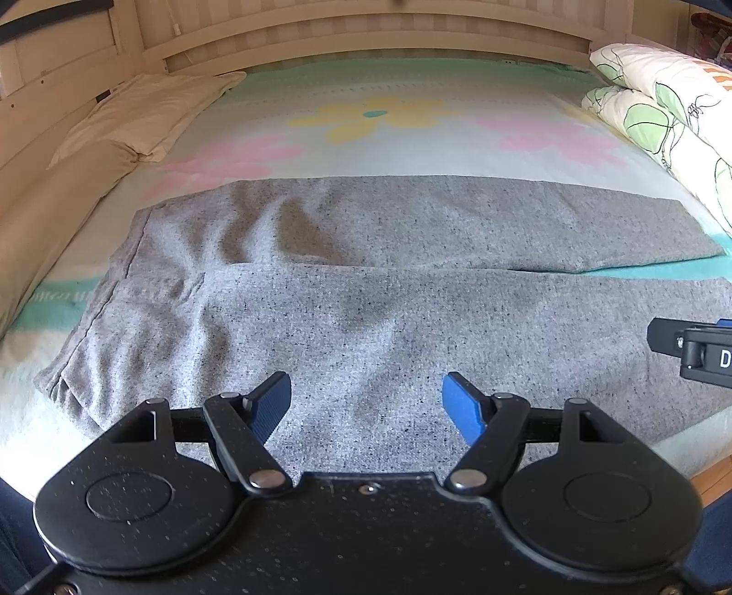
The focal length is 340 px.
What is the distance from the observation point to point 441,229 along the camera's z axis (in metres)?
0.343

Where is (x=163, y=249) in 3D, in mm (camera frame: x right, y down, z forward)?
(-244, -68, 346)

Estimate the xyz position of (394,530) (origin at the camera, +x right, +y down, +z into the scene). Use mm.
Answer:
(4, 39, 51)

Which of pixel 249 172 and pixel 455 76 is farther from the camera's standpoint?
pixel 455 76

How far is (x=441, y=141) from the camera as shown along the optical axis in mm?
503

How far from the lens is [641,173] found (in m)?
0.440

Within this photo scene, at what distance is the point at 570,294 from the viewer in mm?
273

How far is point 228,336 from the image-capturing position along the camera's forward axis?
259 millimetres

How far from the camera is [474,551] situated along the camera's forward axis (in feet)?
0.146

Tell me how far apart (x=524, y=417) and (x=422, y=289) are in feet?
0.629

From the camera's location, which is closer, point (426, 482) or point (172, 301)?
point (426, 482)

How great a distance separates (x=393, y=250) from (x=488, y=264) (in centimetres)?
9.2

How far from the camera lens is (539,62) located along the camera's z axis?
987 mm

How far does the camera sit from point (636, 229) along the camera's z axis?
332mm

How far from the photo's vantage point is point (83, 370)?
0.234m

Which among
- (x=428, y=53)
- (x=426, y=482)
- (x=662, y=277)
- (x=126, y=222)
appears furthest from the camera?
(x=428, y=53)

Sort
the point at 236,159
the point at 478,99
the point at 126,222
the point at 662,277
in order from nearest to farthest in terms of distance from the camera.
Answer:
1. the point at 662,277
2. the point at 126,222
3. the point at 236,159
4. the point at 478,99

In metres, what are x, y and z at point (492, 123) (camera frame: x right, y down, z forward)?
(0.229, -0.350, 0.557)

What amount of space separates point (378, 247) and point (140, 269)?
272 mm

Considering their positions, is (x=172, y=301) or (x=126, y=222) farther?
(x=126, y=222)

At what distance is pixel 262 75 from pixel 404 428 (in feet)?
4.145

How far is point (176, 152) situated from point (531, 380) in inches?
30.12

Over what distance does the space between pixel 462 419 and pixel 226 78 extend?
4.299 ft
